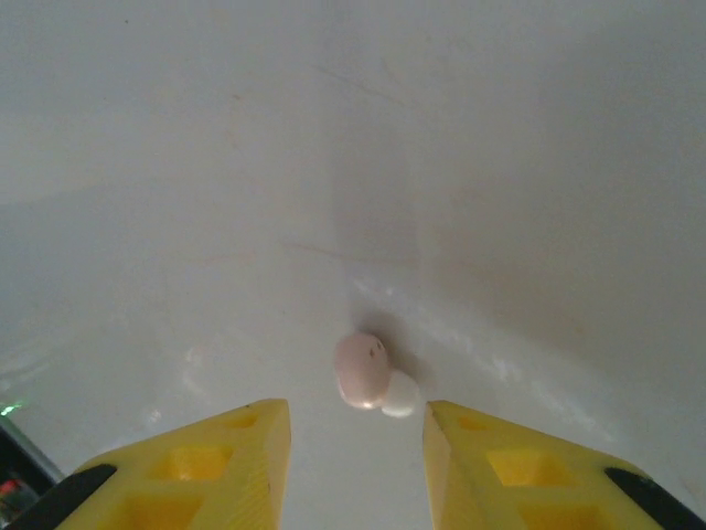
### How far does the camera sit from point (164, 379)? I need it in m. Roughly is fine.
0.19 m from the camera.

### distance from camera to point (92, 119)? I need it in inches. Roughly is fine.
Around 6 in.

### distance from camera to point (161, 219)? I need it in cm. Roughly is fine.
The depth is 16 cm.

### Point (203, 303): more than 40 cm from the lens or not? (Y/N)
N

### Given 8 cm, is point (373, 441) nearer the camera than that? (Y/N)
N

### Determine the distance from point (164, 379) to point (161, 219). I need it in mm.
That's roughly 75 mm.

